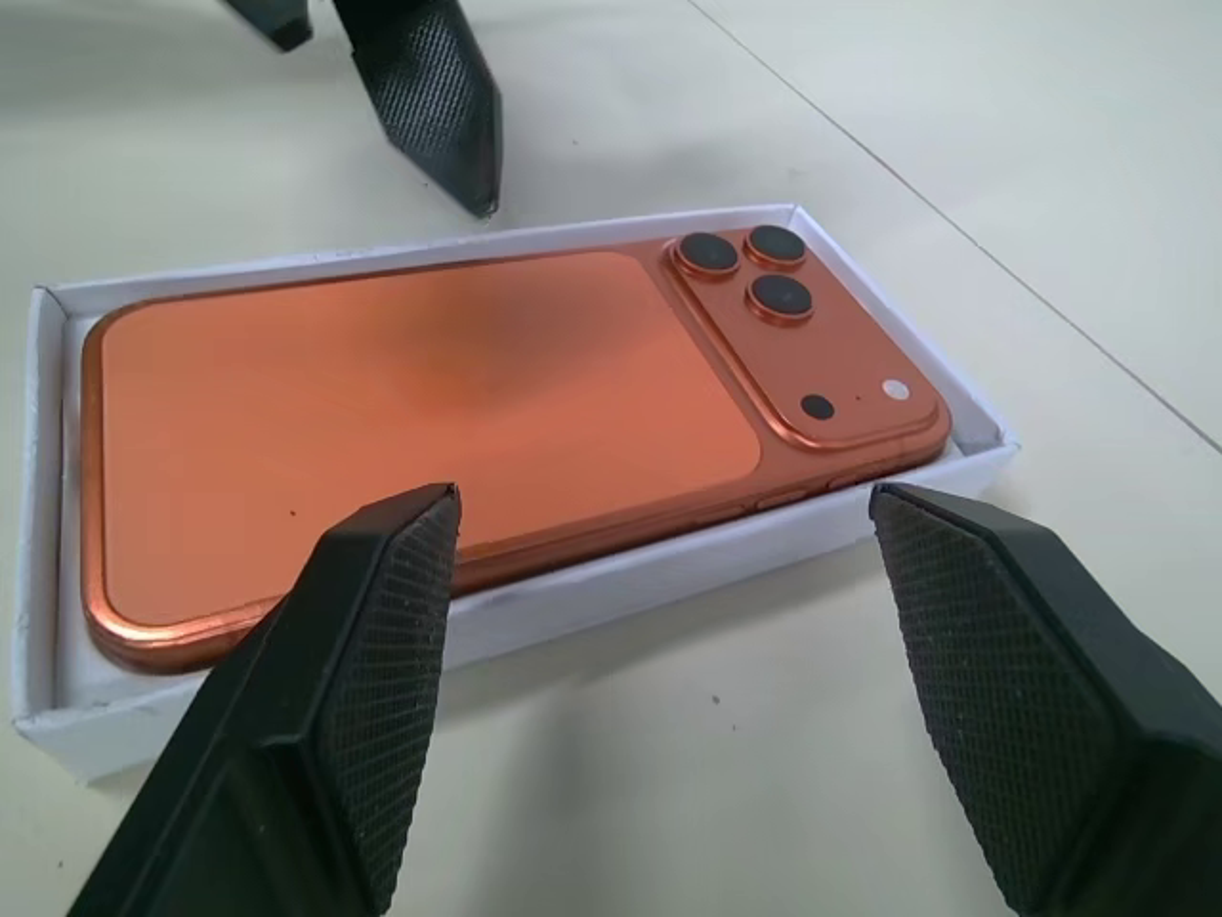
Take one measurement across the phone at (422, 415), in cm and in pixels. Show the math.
Physical span: about 17.1 cm
Endpoints: (82, 508), (852, 298)
Span in the image = sqrt((852 - 82)^2 + (508 - 298)^2) = 798 px
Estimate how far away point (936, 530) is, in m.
0.085
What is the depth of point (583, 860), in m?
0.120
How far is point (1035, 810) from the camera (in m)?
0.066
